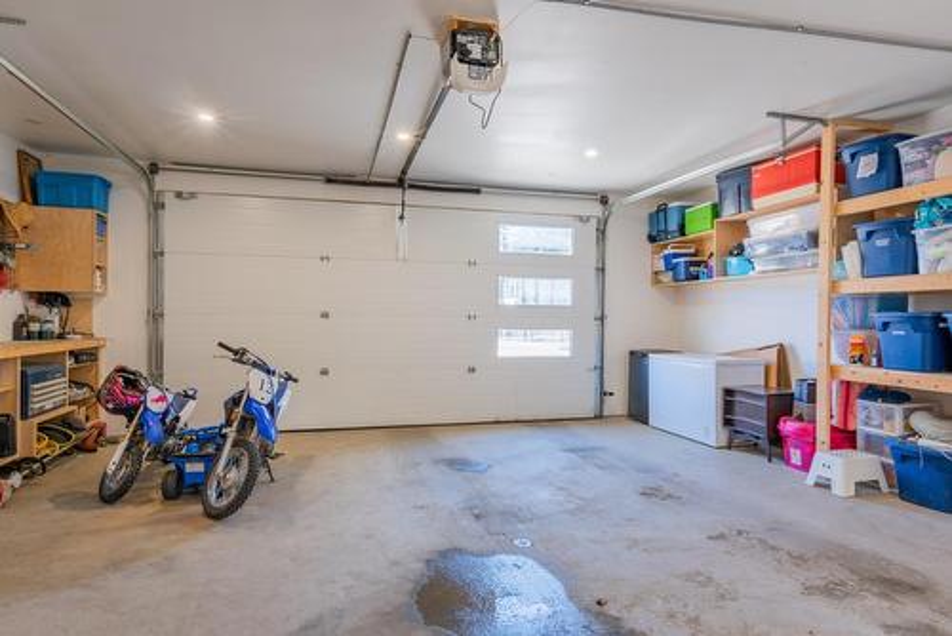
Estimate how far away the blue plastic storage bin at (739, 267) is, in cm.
543.0
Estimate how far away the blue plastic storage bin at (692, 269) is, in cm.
615.2
